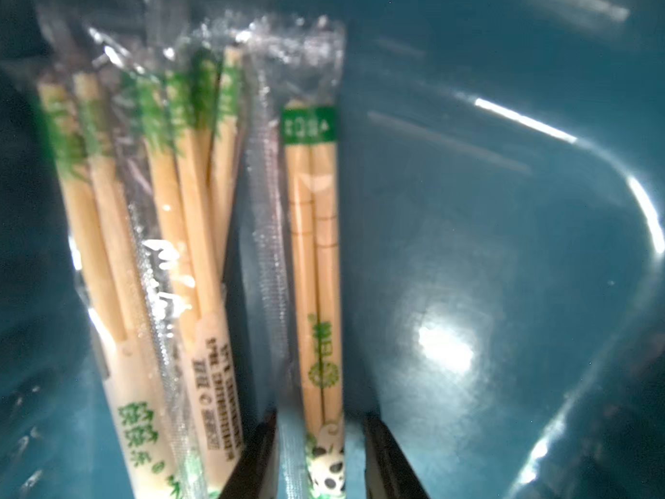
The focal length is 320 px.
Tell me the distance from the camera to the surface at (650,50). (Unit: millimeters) 63 mm
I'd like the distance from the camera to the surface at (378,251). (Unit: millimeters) 76 mm
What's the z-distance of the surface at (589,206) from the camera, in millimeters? 73 mm
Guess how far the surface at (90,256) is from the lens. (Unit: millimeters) 60 mm
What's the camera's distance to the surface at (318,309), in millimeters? 69 mm
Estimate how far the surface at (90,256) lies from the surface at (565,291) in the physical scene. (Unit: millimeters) 104 mm
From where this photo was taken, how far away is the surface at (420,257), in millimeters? 76 mm
